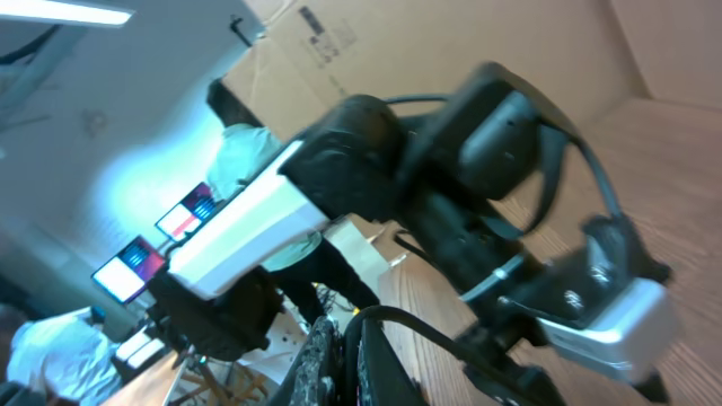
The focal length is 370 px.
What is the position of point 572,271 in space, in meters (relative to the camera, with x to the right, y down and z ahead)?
(0.116, 0.038, 0.197)

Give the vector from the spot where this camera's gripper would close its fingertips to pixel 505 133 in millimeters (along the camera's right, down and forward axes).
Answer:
(83, -72, 109)

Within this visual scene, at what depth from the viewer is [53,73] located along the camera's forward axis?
3104 mm

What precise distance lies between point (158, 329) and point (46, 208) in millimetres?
3120

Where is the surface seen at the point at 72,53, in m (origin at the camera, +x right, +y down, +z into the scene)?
(-2.411, -1.248, 3.065)

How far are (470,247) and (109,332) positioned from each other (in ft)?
9.534

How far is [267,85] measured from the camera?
88.0 centimetres

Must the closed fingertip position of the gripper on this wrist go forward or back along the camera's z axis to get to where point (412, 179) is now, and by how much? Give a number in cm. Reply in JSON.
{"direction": "forward", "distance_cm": 14.0}

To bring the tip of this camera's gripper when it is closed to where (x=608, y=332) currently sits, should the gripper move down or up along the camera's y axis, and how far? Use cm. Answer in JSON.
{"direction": "down", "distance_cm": 2.4}

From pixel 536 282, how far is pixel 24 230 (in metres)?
4.724

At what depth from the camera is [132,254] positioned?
228.0 centimetres

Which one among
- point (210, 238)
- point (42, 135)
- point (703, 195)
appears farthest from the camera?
point (42, 135)

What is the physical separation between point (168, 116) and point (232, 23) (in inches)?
40.04

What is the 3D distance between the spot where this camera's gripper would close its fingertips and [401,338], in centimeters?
75.3

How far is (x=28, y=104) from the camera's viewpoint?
10.405 feet

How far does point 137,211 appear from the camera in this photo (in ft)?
11.663

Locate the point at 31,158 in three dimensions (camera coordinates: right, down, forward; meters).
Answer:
(-2.997, -0.391, 3.323)

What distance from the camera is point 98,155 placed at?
3.357 meters

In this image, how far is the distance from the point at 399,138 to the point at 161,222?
233.7 cm

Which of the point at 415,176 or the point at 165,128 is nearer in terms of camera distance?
the point at 415,176

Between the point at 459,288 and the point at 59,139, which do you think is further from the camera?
the point at 59,139

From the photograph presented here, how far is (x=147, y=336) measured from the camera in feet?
4.568

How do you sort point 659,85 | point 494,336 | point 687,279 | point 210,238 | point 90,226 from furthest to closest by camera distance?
point 90,226
point 659,85
point 687,279
point 210,238
point 494,336

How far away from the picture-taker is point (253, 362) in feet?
1.278

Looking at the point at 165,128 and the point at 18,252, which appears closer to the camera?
the point at 165,128

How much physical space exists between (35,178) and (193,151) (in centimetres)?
149.5

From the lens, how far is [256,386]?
2.067m
